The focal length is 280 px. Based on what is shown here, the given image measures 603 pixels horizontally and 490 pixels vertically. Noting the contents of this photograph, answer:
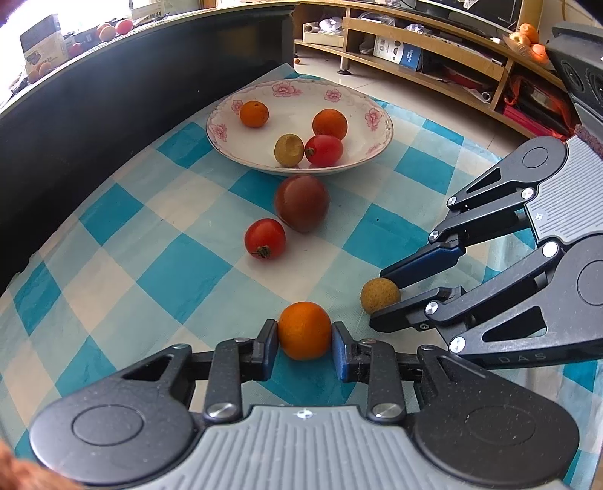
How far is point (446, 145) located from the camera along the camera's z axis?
11.32 inches

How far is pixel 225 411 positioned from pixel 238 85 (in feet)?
1.269

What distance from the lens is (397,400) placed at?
62 millimetres

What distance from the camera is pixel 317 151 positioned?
226 mm

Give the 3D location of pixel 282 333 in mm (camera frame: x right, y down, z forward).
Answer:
(-11, 39, 148)

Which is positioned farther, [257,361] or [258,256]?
[258,256]

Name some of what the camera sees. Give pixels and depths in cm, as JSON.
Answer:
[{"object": "tomato", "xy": [265, 238], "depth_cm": 18.6}, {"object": "checked blue-and-white cloth", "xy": [158, 271], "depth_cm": 19.0}, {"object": "floral plate", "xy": [373, 115], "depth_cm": 26.7}, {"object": "dark plum", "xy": [302, 202], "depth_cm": 19.0}, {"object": "small orange", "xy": [304, 330], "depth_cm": 14.4}]

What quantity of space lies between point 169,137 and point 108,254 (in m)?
0.154

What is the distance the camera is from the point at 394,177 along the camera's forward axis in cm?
25.1

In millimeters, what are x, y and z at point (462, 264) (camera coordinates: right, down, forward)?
(128, 3, 201)

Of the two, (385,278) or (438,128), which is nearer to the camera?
(385,278)

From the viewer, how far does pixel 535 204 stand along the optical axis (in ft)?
0.319

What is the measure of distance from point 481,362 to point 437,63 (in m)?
1.330

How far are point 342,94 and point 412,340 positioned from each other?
0.904 ft

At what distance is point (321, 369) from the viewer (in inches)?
6.32

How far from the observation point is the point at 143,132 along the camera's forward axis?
0.254 meters

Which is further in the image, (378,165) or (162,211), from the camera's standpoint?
(378,165)

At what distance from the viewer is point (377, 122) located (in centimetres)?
26.1
